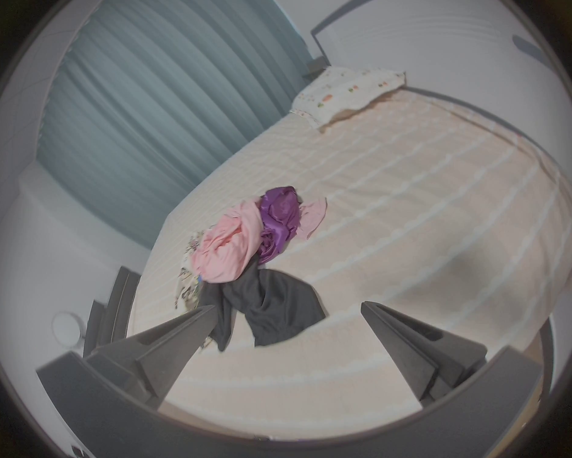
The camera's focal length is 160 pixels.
Between the surface at <423, 167> and the surface at <178, 111>, the greater distance from the camera belongs to the surface at <178, 111>.
Between the surface at <280, 326> and the surface at <140, 219>, the greater distance from the camera belongs to the surface at <140, 219>.
Between the surface at <184, 189> and the surface at <209, 98>, the greater distance from the camera belongs to the surface at <184, 189>.
The surface at <195, 122> has a depth from the camera of 115.2 centimetres.
In the real scene, the surface at <209, 98> and the surface at <140, 219> are separated by 188.3 centimetres, point to point.
